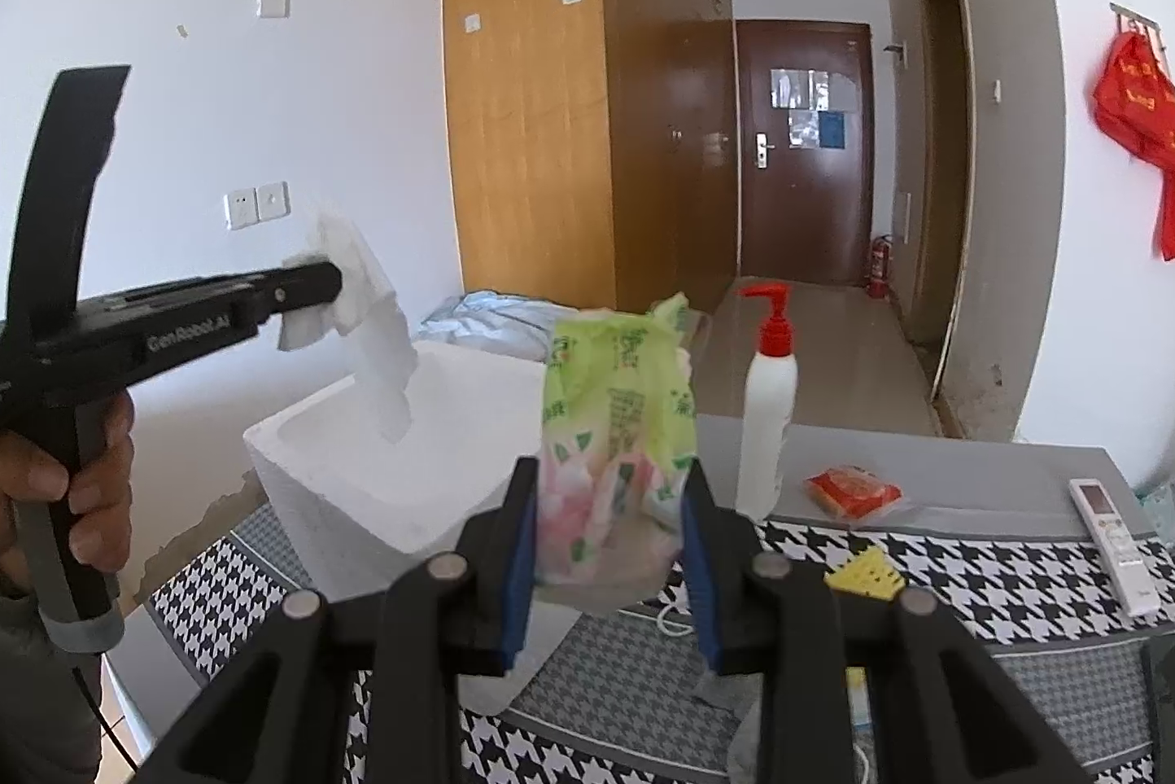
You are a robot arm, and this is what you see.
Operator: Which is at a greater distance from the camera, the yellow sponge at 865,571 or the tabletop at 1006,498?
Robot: the tabletop
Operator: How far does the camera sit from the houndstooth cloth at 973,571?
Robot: approximately 11.6 inches
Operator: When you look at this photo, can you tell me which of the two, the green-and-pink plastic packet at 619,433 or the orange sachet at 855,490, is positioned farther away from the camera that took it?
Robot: the orange sachet
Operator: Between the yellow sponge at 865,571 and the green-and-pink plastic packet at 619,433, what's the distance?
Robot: approximately 9.6 inches
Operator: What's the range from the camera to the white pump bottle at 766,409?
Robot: approximately 14.1 inches
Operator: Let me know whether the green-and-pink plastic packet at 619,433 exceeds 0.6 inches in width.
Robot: yes
